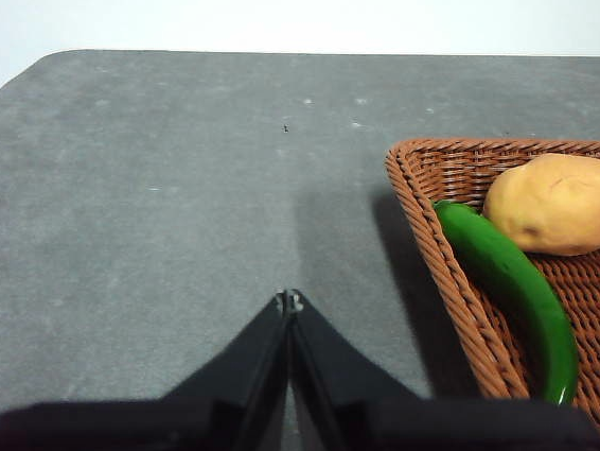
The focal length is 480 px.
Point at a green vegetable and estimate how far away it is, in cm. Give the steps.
Position in the image: (489, 256)
Endpoints: (497, 305), (544, 277)
Apparent size = sqrt((544 - 497)^2 + (305 - 277)^2) = 55 px
Real size ≈ 2.9 cm
Depth = focal length * real size / apparent size = 480 * 2.9 / 55 = 25.3 cm
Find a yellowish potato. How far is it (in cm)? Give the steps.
Position in the image: (554, 203)
Endpoints: (551, 154), (551, 253)
Apparent size = 253 - 154 = 99 px
Real size ≈ 6.3 cm
Depth = focal length * real size / apparent size = 480 * 6.3 / 99 = 30.5 cm
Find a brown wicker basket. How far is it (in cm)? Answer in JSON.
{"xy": [454, 169], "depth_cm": 35.0}
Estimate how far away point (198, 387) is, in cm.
8.2
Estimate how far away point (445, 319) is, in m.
0.29
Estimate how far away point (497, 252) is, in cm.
27.2
